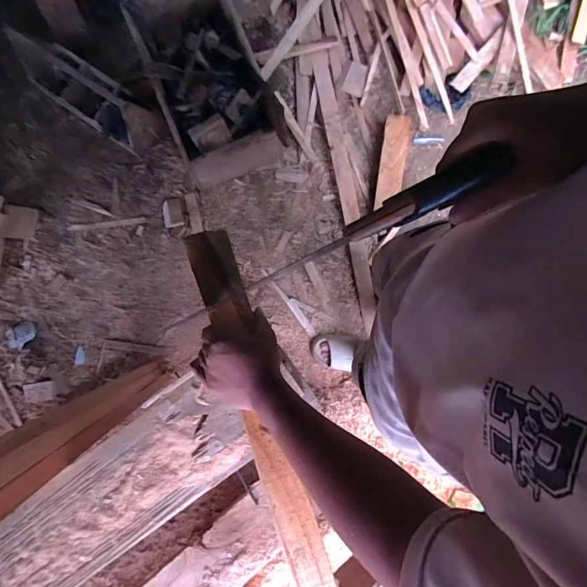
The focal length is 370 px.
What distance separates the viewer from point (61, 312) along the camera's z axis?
1279 mm

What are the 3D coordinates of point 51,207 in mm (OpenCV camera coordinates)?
(-873, -309, 1323)

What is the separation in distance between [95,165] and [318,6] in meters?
0.986

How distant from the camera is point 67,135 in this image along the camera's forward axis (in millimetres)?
1349

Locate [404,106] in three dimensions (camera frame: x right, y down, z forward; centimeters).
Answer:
(39.2, -65.9, 132.7)

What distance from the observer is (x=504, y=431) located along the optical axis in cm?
22.9

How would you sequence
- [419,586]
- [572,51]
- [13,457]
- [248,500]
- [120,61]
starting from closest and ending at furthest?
[419,586], [13,457], [248,500], [572,51], [120,61]

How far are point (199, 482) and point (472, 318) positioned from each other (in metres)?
0.477

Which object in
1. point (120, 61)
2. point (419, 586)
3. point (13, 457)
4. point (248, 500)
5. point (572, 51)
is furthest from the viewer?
point (120, 61)

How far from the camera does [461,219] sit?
12.69 inches

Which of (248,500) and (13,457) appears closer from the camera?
(13,457)

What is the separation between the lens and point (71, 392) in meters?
1.239

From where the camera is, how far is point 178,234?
1.327 m

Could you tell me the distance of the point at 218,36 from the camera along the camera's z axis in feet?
4.050

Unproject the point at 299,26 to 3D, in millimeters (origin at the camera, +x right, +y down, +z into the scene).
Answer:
(19, -933, 1299)

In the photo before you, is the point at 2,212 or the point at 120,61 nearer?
the point at 2,212

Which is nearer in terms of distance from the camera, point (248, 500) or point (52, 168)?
point (248, 500)

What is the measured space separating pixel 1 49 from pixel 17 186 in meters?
0.621

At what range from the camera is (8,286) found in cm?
127.9

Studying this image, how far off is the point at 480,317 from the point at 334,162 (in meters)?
1.178

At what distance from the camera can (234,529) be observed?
0.570 metres

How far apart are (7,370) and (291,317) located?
96.3 centimetres

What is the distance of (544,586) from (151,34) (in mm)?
1557
